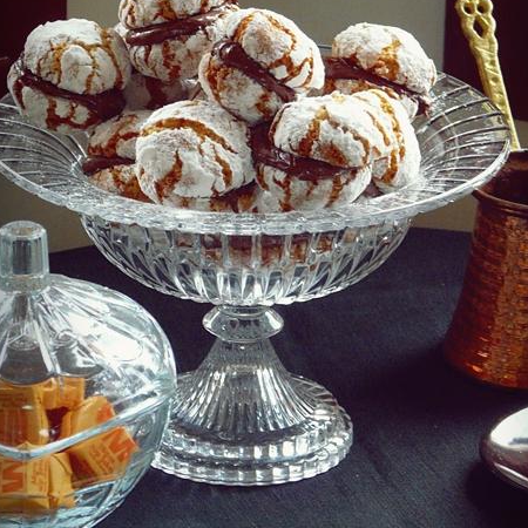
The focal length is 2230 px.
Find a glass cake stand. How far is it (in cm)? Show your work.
Position in the image: (255, 279)
Opposite edges: (149, 286), (501, 163)
Apparent size = √((501 - 149)² + (286 - 163)²) = 373 px
Physical size ≈ 15.6 cm
Depth = focal length × physical size / apparent size = 2230 × 15.6 / 373 = 93.3 cm
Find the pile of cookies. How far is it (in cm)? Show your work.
Position in the image: (227, 100)
Opposite edges: (12, 68), (410, 124)
Apparent size = √((410 - 12)² + (124 - 68)²) = 402 px
Physical size ≈ 16.4 cm
Depth = focal length × physical size / apparent size = 2230 × 16.4 / 402 = 91.0 cm
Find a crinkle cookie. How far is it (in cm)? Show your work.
Position in the image: (318, 153)
Opposite edges: (259, 185), (380, 117)
Apparent size = √((380 - 259)² + (185 - 117)²) = 139 px
Physical size ≈ 5.5 cm
Depth = focal length × physical size / apparent size = 2230 × 5.5 / 139 = 88.2 cm
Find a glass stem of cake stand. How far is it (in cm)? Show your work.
Position in the image: (250, 411)
Opposite edges: (205, 315), (302, 476)
Apparent size = √((302 - 205)² + (476 - 315)²) = 188 px
Physical size ≈ 8.1 cm
Depth = focal length × physical size / apparent size = 2230 × 8.1 / 188 = 96.1 cm
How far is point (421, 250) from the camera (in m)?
1.159
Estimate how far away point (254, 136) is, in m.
0.901
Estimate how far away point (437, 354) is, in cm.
101.7
